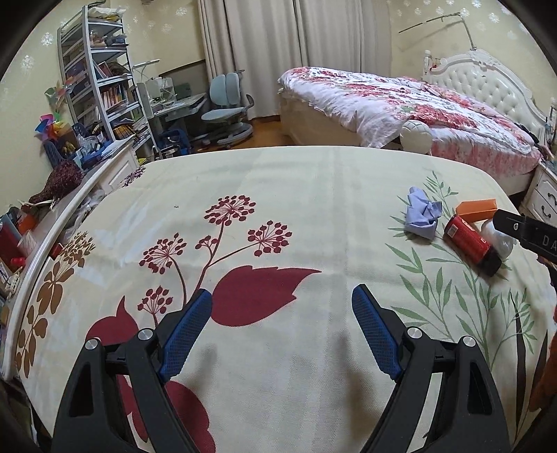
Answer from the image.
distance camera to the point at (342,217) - 0.200 m
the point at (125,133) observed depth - 1.076 m
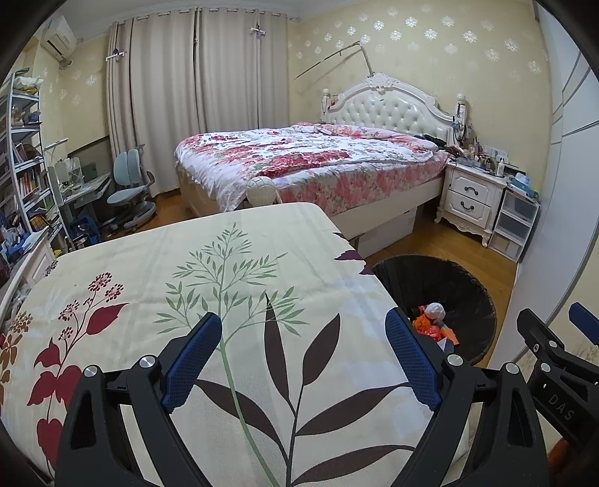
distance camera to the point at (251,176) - 0.716 m
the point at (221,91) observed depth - 2.265 m
